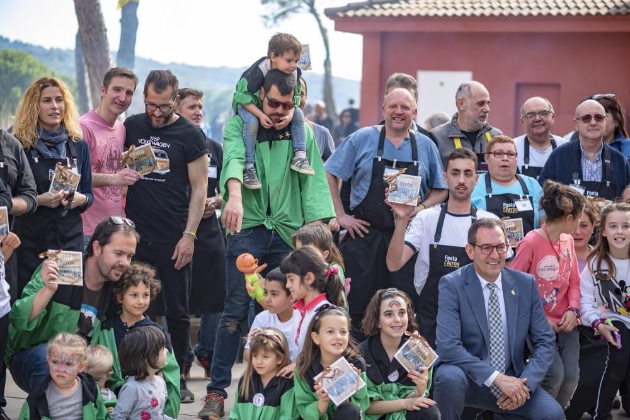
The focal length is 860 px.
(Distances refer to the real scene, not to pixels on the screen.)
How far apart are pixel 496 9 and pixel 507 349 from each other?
53.4 ft

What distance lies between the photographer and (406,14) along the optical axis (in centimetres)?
2061

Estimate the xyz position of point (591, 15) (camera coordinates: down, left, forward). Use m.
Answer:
(-4.35, -6.18, 19.25)

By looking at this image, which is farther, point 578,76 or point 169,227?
point 578,76

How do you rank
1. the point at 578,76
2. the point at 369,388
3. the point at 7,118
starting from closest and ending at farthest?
the point at 369,388
the point at 578,76
the point at 7,118

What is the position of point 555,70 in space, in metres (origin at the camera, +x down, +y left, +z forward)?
(-3.24, -5.61, 20.08)

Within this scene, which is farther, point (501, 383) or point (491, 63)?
point (491, 63)

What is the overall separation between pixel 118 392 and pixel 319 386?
1.27 metres

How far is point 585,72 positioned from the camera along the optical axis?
19797 mm

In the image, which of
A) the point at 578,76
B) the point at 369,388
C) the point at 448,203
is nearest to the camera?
the point at 369,388

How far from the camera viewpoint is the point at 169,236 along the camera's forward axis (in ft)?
19.5

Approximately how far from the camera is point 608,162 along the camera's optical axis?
6.65m

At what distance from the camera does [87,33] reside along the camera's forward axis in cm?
1515

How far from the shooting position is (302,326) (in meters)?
4.98

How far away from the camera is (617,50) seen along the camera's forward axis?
64.1 ft

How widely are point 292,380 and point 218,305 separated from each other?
1933 mm

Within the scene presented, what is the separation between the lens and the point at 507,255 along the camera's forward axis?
18.2 feet

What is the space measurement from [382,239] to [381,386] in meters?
1.56

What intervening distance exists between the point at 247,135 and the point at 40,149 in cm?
133

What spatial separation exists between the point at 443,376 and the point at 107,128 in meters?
2.90

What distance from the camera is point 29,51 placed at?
2870 cm

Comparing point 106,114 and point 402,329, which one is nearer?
point 402,329

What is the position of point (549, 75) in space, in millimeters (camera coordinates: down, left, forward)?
(-3151, -5470, 20156)
